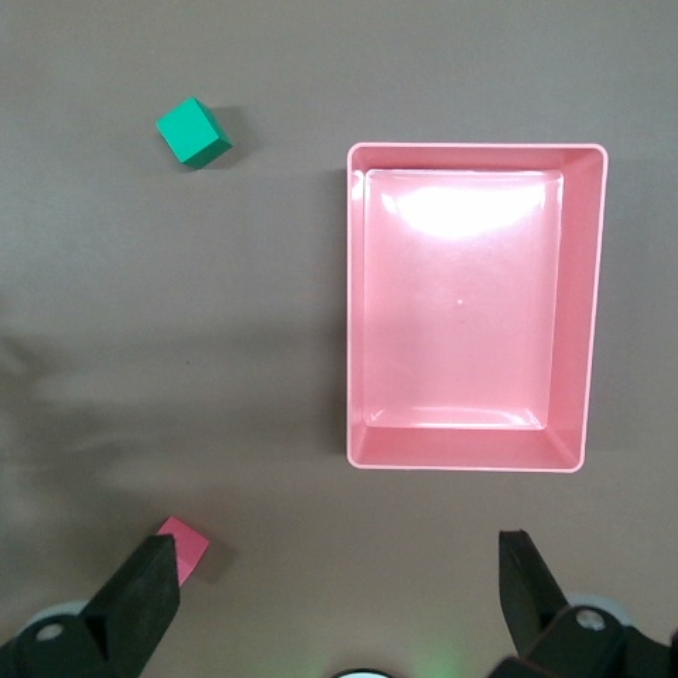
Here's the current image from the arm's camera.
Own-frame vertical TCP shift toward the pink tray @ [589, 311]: up
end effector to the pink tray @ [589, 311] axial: 15 inches
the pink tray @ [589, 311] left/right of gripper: right
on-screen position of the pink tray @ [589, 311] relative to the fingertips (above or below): above
